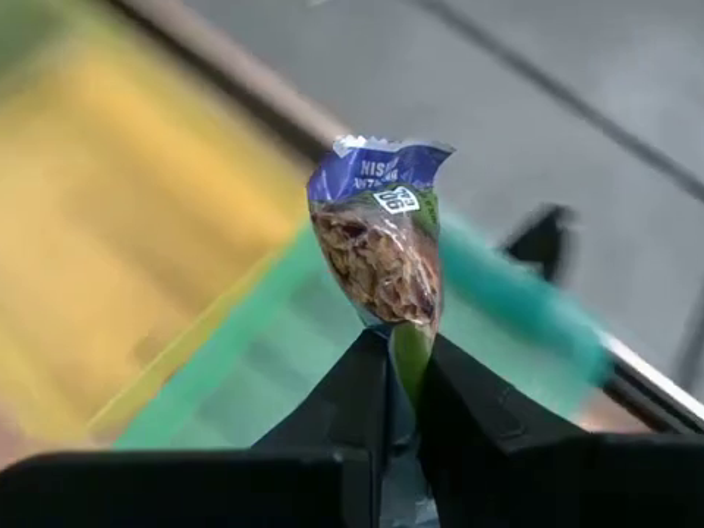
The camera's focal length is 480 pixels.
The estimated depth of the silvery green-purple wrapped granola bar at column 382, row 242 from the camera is 0.09 metres.
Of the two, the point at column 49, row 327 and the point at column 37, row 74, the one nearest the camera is the point at column 49, row 327.
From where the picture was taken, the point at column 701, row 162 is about 1.12 metres away.
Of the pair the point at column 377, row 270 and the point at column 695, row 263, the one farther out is the point at column 695, row 263.
